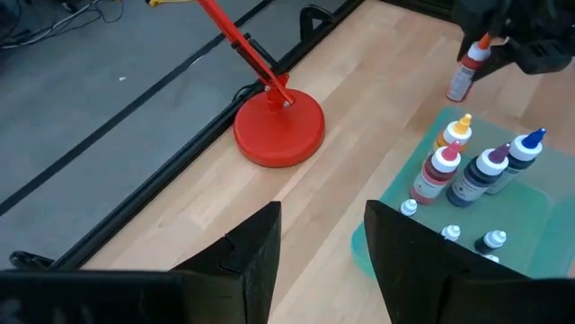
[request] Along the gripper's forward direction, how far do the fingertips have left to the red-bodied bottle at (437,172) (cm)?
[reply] 21.9 centimeters
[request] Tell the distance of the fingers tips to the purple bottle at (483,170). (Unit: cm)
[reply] 30.1 centimeters
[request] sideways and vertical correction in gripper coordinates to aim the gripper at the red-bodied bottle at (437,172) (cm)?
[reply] 16.1 centimeters to the right and 6.8 centimeters down
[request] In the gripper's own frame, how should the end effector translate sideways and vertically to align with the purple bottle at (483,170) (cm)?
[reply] 20.8 centimeters to the right and 6.2 centimeters down
